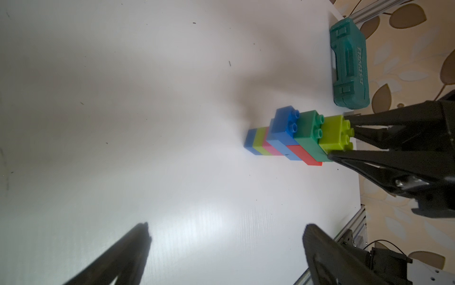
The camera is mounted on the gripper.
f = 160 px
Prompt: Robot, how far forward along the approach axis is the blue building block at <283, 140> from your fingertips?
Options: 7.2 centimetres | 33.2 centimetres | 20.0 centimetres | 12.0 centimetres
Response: 12.0 centimetres

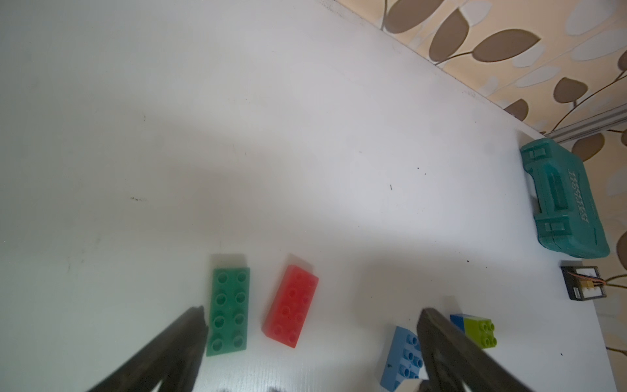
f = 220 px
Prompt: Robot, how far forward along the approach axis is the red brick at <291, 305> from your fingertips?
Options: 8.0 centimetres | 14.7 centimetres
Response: 8.0 centimetres

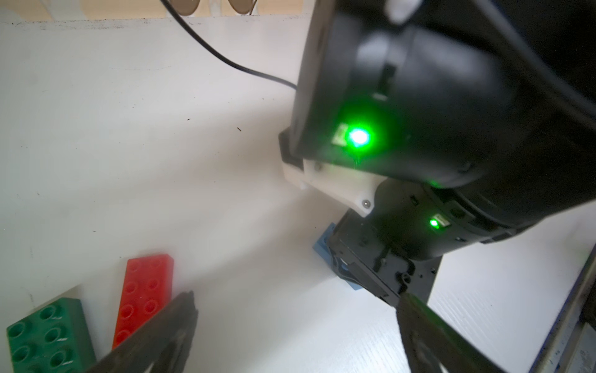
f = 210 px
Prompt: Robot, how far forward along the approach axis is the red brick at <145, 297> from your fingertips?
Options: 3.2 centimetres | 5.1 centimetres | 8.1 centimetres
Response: 5.1 centimetres

